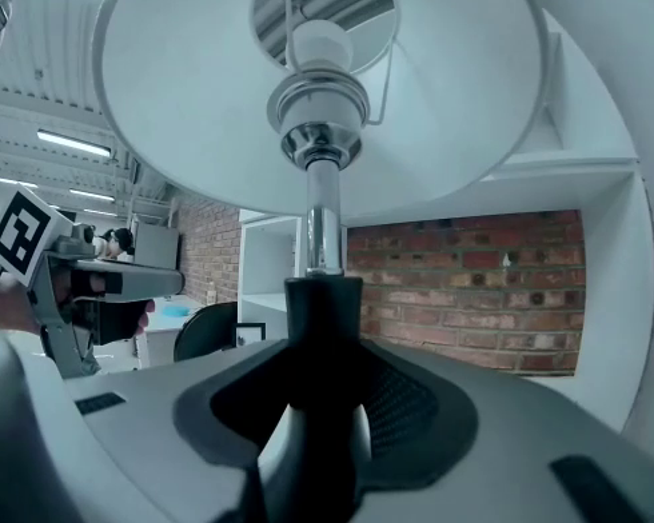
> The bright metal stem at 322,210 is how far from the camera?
Estimated at 98 mm.
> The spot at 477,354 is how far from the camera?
Estimated at 481 mm.
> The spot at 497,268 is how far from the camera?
Estimated at 462 mm.
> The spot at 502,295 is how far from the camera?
Estimated at 452 mm.
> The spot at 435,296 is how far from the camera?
Estimated at 566 mm.
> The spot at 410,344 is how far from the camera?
Estimated at 603 mm.
